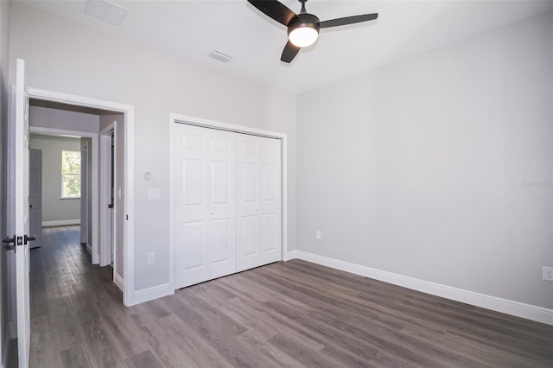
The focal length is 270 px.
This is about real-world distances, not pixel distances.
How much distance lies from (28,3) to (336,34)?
285 cm

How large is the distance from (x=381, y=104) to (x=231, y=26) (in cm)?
218

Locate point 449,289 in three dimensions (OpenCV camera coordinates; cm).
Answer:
(197, 121, 305)

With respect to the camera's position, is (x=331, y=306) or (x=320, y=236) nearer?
(x=331, y=306)

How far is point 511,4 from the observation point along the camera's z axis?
2406 mm

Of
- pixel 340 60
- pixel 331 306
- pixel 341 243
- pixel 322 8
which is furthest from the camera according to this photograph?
pixel 341 243

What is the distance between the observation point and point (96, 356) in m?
2.08

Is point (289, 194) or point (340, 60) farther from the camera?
point (289, 194)

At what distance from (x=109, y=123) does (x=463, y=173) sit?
4687 millimetres

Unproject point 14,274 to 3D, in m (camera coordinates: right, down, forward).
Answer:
(-2.33, 0.80, 2.38)

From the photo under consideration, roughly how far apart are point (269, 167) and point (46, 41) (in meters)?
3.02

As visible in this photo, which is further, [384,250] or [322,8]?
[384,250]

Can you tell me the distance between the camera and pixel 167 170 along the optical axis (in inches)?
127

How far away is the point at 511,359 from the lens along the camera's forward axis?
6.64 feet

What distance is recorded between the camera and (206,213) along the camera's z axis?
12.1 feet

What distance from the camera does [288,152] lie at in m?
4.68

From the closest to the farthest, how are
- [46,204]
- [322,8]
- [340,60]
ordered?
[322,8] → [340,60] → [46,204]

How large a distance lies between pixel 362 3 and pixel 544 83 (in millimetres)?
1893

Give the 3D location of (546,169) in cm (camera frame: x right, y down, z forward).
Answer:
(254, -13, 252)

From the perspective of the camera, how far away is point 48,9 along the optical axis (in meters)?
2.44

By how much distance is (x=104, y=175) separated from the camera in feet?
14.1

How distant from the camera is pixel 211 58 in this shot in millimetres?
3359

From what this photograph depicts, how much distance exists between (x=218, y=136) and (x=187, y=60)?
103 cm
